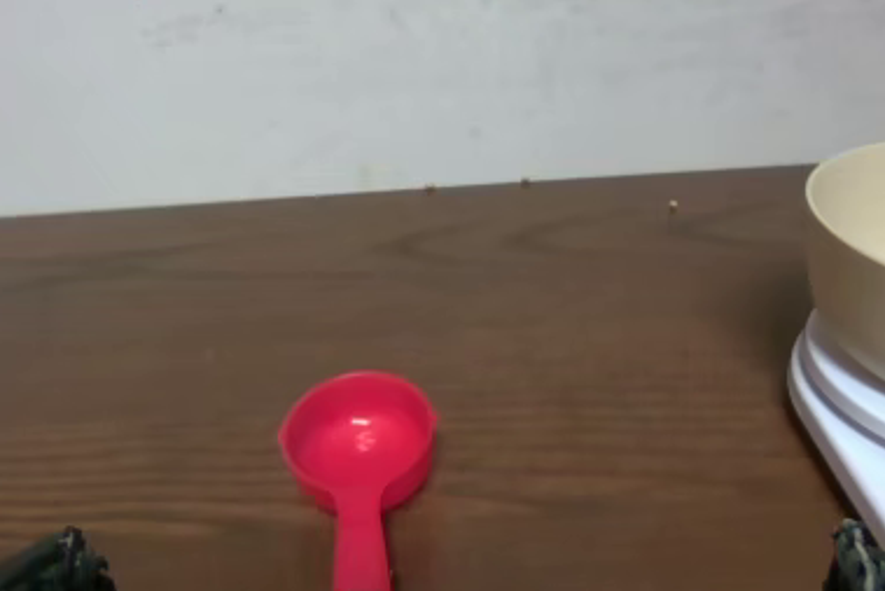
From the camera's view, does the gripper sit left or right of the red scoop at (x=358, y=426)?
right

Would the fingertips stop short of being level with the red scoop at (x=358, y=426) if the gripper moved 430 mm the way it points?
no

